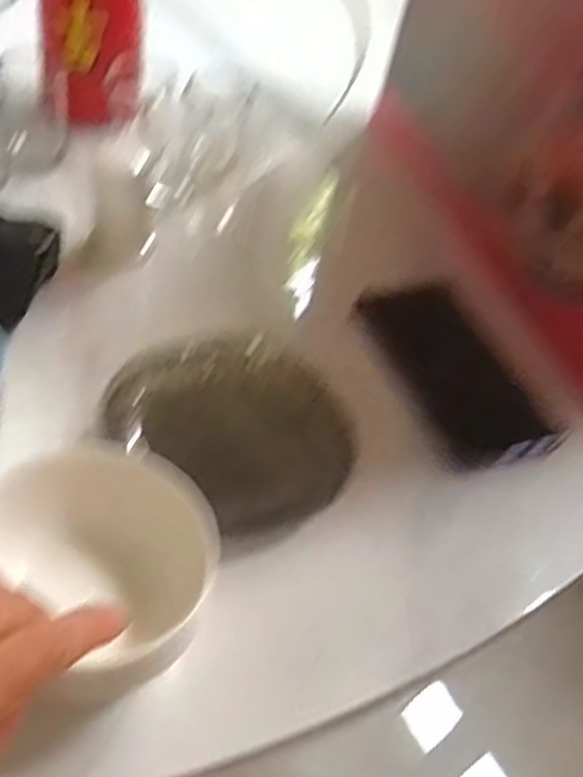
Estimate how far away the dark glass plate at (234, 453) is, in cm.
47.7
